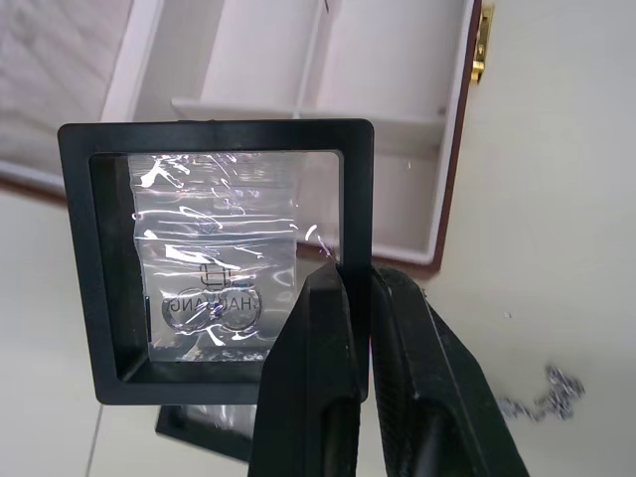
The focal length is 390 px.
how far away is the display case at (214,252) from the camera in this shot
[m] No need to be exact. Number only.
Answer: 0.11
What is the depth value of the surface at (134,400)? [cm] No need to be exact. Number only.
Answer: 10
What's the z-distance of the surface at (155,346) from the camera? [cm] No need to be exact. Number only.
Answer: 11
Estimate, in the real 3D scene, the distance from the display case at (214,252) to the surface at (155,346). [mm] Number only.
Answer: 31
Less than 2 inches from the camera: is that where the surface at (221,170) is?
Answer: No.
